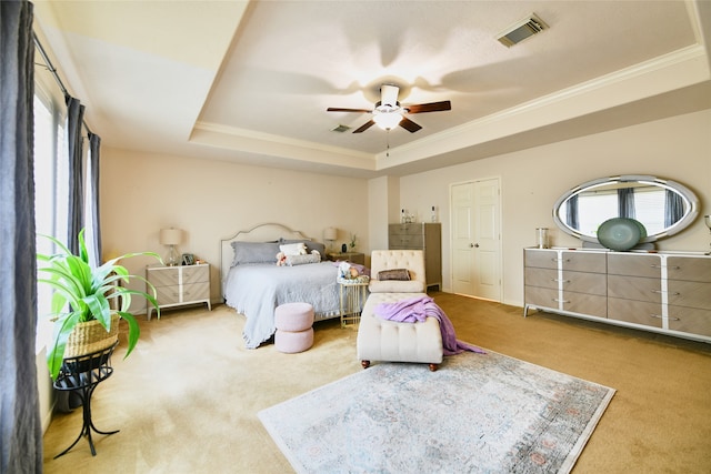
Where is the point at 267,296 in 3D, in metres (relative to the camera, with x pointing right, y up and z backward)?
(-1.04, -0.71, -3.48)

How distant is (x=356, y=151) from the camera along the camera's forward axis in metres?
5.74

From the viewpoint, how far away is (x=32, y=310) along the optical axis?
1264 millimetres

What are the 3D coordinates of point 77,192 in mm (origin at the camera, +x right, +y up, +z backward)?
(-2395, 382, -2539)

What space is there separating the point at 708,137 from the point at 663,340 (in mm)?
2307

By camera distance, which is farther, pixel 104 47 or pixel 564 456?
pixel 104 47

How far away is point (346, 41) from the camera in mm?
2434

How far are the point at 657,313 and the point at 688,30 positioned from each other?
2748 millimetres

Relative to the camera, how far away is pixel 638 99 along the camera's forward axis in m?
2.94

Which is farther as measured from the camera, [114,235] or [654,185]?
[114,235]

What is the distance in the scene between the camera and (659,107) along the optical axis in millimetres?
3137

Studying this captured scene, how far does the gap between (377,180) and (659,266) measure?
4999 millimetres

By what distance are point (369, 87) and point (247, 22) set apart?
4.58 feet

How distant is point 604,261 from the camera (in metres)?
3.64

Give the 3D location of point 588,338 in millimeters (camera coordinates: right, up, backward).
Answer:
(2744, -1192, -3479)

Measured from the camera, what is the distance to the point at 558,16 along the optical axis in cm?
220

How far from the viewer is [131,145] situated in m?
4.38

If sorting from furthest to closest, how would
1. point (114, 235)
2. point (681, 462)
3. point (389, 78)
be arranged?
point (114, 235) > point (389, 78) > point (681, 462)

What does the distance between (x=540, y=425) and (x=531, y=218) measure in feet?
11.7

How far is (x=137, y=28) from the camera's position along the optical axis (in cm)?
190

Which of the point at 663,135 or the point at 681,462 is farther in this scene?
the point at 663,135

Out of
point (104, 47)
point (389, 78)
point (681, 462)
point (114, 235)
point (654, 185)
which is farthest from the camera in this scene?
point (114, 235)

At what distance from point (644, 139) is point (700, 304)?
2.00 m
